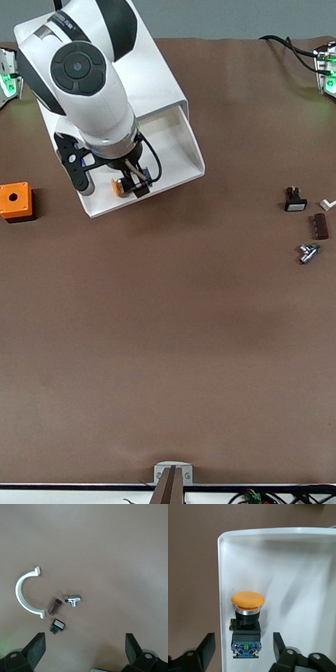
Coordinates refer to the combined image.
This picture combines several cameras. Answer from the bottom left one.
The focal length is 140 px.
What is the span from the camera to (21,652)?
4.36 inches

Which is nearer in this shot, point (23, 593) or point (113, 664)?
point (23, 593)

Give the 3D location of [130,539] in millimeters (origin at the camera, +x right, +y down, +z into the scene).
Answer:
(150, -156, 430)

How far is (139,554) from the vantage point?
1.452 feet

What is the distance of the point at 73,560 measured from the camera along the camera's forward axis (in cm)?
47.2

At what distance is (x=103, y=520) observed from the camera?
1.372ft

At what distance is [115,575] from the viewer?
18.70 inches

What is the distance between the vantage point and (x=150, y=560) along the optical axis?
0.445 metres

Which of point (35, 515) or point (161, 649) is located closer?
point (35, 515)

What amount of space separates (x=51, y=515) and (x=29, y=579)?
236 mm

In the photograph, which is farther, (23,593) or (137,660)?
(23,593)

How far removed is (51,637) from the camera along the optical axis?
598mm

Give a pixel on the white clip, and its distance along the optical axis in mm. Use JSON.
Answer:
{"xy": [19, 591], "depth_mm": 519}

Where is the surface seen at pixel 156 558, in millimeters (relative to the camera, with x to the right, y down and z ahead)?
(245, -99, 442)

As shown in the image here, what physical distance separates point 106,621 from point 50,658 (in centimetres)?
33.0

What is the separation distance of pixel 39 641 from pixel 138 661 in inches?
3.68

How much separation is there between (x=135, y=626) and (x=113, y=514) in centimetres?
42.4

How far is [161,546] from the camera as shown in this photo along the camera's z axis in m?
0.426
